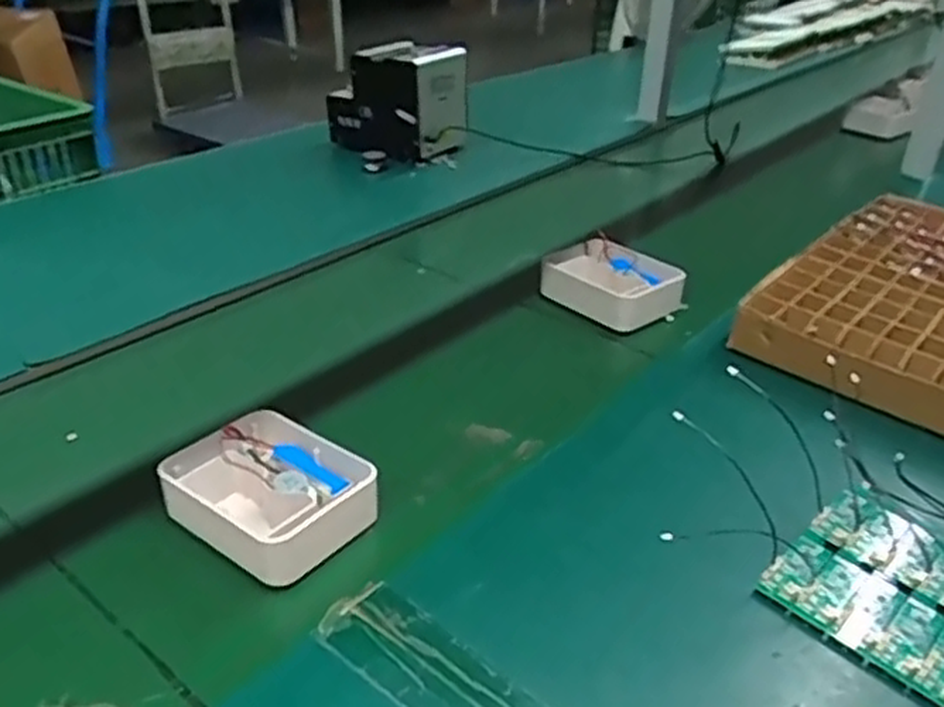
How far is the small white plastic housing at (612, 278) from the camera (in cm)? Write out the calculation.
Opposite edges: (544, 256), (678, 310)
Actual span ≈ 15.1 cm
Span in pixels = √((678 - 544)² + (310 - 256)²) = 144 px
Focal length ≈ 820 px
Depth = focal length × actual span / span in pixels = 820 × 15.1 / 144 = 86.0 cm
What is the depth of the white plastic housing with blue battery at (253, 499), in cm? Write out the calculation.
Opposite edges: (198, 440), (347, 544)
Actual span ≈ 12.6 cm
Span in pixels = √((347 - 198)² + (544 - 440)²) = 182 px
Depth = focal length × actual span / span in pixels = 820 × 12.6 / 182 = 56.8 cm
